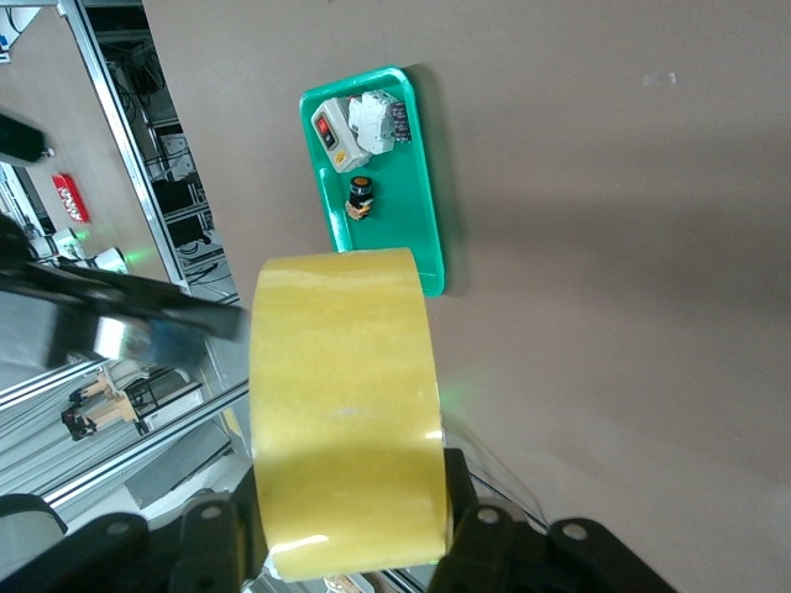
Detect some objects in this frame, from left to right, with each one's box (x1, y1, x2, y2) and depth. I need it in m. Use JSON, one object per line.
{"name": "green plastic tray", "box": [300, 67, 445, 296], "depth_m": 0.755}
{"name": "white circuit breaker", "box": [349, 91, 397, 154], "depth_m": 0.670}

